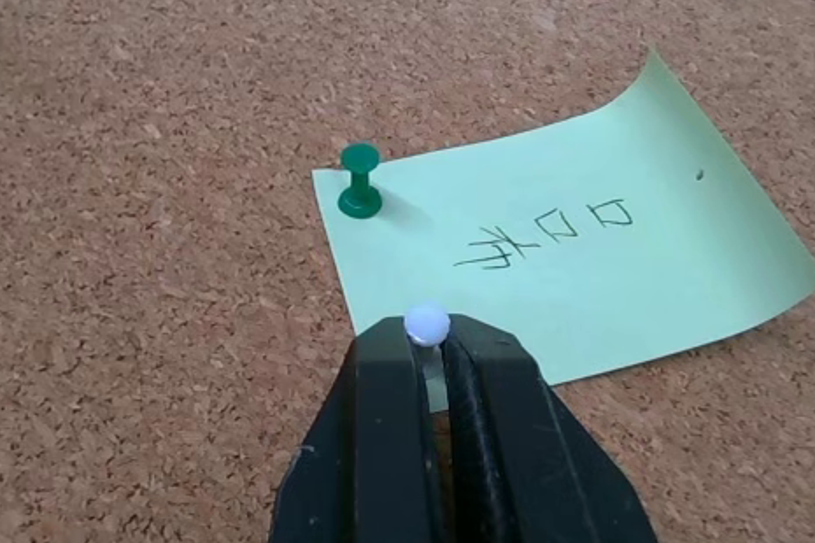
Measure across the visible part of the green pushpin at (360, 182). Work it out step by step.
Physical span ≈ 1.3 cm
Edges: (360, 144), (360, 218)
Span in pixels = 218 - 144 = 74 px
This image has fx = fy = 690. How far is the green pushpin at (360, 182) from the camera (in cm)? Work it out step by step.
Distance = focal length · physical span / span in pixels = 690 · 1.3 / 74 = 12.1 cm
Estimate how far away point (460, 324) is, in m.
0.095
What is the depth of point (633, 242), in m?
0.119
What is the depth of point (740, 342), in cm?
11.0
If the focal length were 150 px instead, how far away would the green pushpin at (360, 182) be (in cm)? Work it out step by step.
Distance = focal length · physical span / span in pixels = 150 · 1.3 / 74 = 2.6 cm
